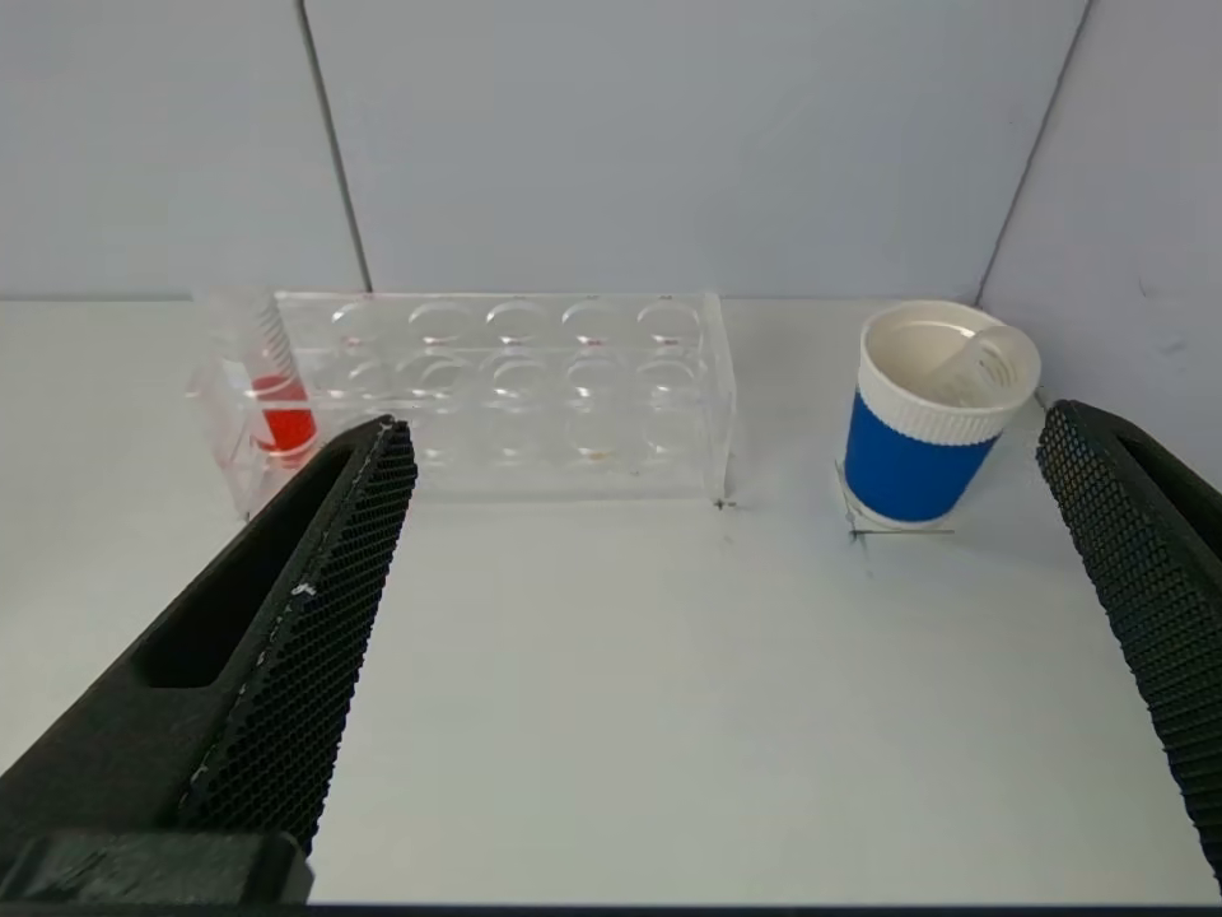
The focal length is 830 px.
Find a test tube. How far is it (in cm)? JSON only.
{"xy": [252, 339], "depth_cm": 33.8}
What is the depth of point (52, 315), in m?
0.498
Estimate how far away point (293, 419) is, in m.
0.377
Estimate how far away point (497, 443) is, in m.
0.407
